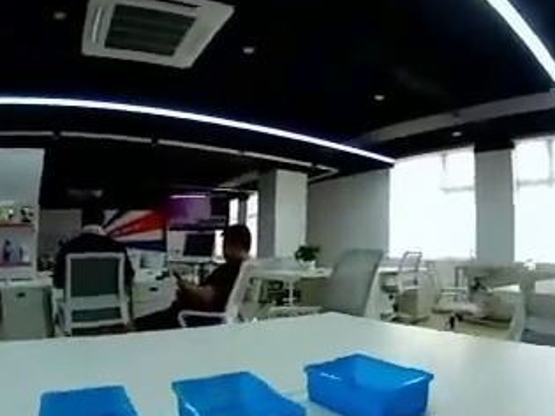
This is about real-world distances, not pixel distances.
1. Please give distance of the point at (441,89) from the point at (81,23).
About 335.9 centimetres, straight-line.
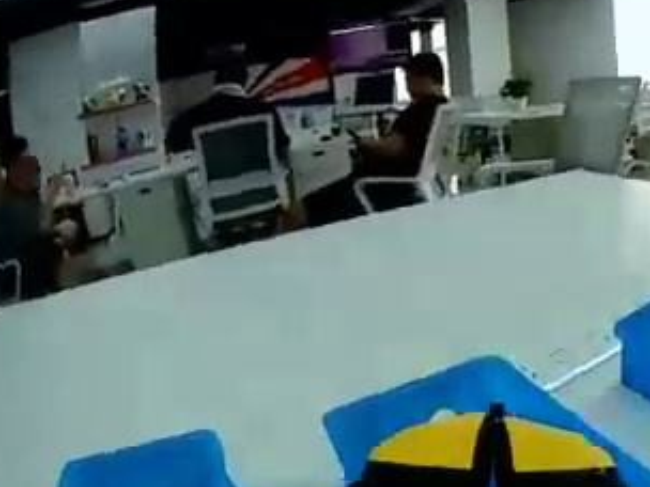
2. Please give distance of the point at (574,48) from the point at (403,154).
About 350.8 centimetres, straight-line.
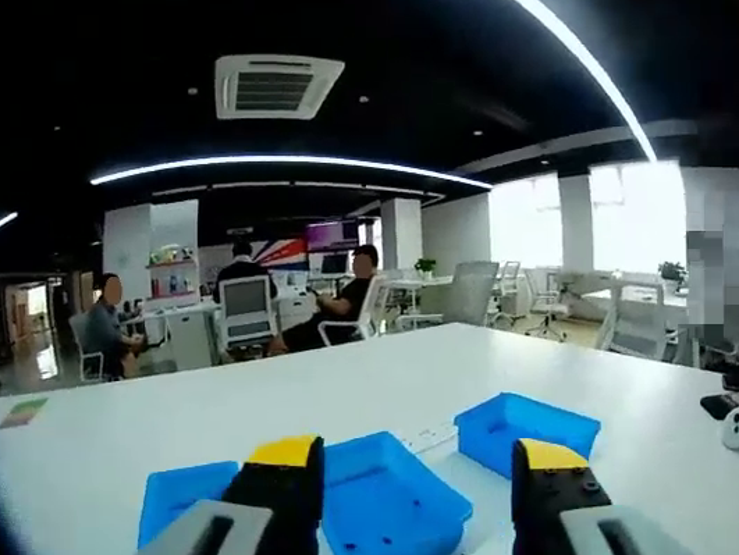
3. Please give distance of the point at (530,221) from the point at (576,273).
About 113.5 centimetres, straight-line.
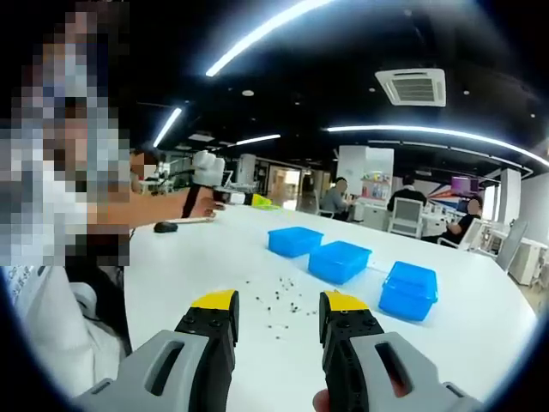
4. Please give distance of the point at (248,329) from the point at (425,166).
About 570.8 centimetres, straight-line.
